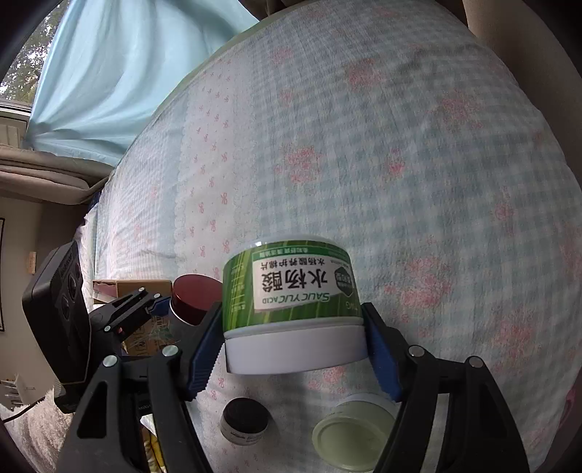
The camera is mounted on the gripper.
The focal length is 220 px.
The true width of the white-lidded jar located at (291, 312) is 59mm.
Seen from the camera, the white-lidded jar located at (291, 312) lies at a depth of 77mm.
